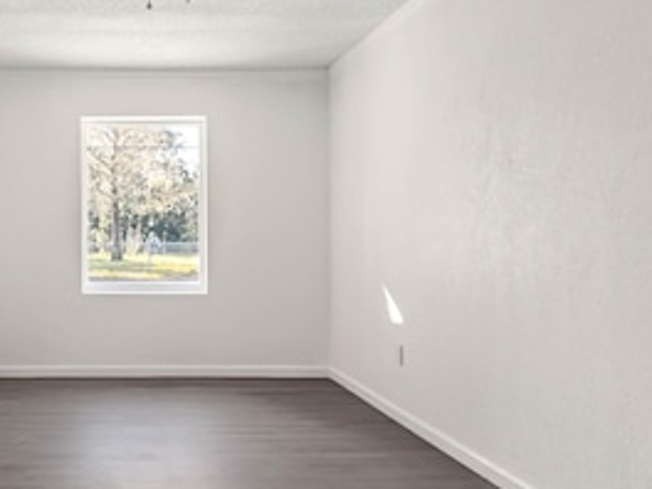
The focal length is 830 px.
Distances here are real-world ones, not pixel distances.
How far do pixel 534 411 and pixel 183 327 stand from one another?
3509 mm

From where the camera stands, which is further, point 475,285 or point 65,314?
point 65,314

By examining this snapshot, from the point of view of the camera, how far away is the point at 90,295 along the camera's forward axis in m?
6.28

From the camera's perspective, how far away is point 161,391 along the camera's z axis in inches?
226

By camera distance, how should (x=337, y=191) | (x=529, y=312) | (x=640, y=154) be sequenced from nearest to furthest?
1. (x=640, y=154)
2. (x=529, y=312)
3. (x=337, y=191)

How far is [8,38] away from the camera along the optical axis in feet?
16.9

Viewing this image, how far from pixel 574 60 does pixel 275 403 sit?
10.0ft

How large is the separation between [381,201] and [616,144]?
2.51 m

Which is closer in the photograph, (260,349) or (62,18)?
(62,18)

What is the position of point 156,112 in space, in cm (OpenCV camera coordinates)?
(-133, -104, 641)

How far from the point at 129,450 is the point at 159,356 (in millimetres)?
2433

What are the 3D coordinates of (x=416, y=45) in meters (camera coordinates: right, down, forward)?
(0.47, -1.11, 4.86)

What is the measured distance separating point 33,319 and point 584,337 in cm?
434

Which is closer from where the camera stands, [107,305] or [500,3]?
[500,3]

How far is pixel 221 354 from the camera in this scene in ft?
21.4

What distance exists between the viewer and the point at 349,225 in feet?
20.2

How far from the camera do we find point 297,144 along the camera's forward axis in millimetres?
6641

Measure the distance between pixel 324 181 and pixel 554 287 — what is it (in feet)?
11.4

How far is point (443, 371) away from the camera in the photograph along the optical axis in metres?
4.46

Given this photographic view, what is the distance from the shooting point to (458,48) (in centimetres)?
428

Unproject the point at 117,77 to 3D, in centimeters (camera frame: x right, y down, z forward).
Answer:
(-163, -131, 633)

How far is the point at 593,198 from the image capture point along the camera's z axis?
315 centimetres

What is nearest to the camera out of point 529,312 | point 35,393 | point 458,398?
point 529,312
